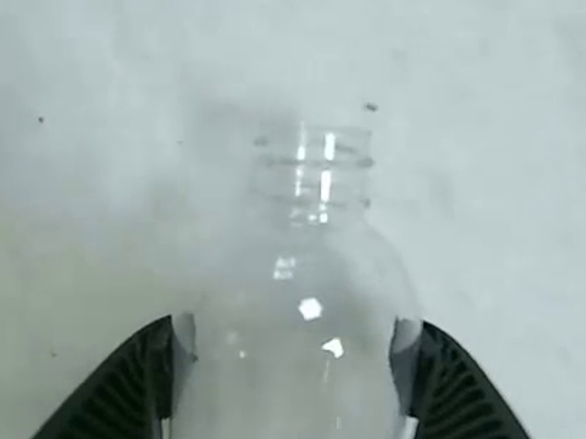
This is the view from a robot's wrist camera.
The surface at (349, 341) lies at roughly 129 mm from the camera.
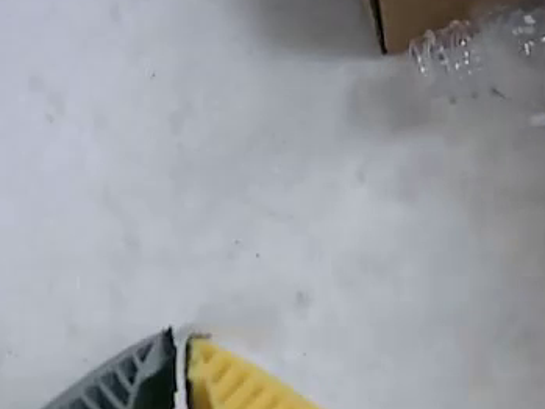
The surface at (139, 288) lies at roughly 184 mm from the camera.
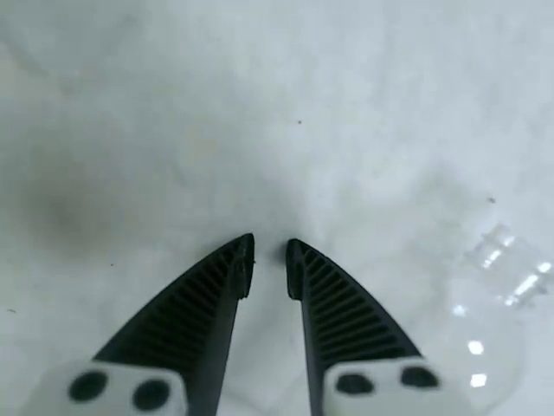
The surface at (142, 267) lies at roughly 136 mm from the camera.
